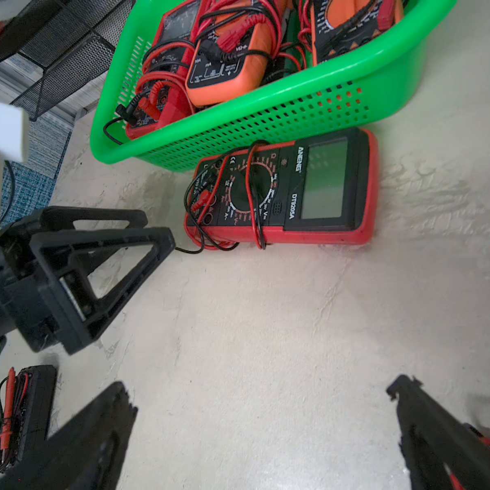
Suppose a robot labels objects in order along a horizontal pass, and the red multimeter at (161, 104) gets a later label than the orange-cased multimeter at (243, 24). Did it start at the right or left?
Answer:
right
To swap the orange-cased multimeter at (243, 24) and the red multimeter at (161, 104), which way should someone at the camera slide the orange-cased multimeter at (243, 24), left or right?
Answer:
left
For a person standing where the camera is and facing the same way, which hand, right or left, is nearer to the green basket at (352, 90)?
Answer:
right
